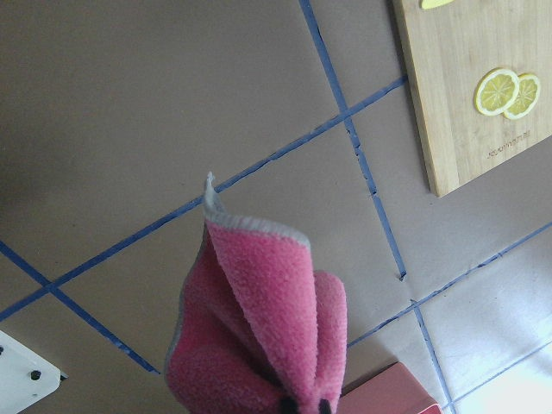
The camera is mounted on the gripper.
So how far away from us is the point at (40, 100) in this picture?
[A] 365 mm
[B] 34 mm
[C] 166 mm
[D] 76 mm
A
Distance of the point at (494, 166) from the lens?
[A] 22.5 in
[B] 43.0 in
A
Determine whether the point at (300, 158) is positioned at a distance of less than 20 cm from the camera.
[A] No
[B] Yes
A
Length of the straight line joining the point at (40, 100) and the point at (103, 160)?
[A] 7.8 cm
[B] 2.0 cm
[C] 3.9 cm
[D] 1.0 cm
A
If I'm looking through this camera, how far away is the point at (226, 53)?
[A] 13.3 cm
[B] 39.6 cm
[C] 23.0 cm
B
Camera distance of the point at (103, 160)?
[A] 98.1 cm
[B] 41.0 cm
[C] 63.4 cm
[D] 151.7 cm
B
